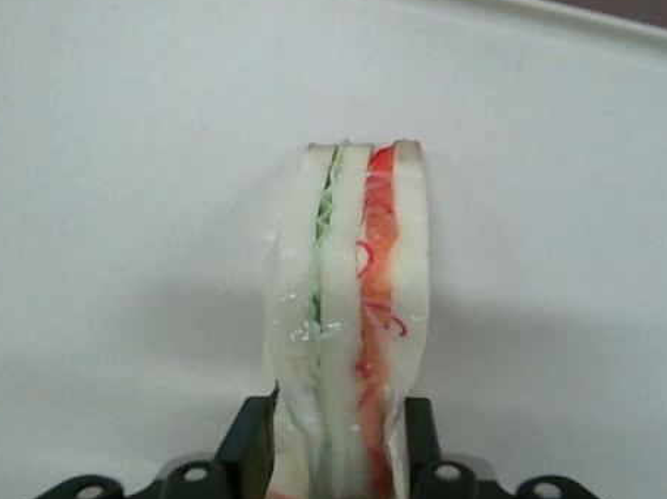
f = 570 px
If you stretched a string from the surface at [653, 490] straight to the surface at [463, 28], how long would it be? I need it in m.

0.218 m

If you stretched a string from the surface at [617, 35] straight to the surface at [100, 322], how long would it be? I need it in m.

0.240 m

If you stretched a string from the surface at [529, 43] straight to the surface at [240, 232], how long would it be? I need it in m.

0.140 m

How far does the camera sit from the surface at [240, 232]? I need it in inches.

9.1 in

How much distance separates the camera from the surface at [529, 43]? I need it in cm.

22.4 cm

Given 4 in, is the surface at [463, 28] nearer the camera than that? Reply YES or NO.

NO

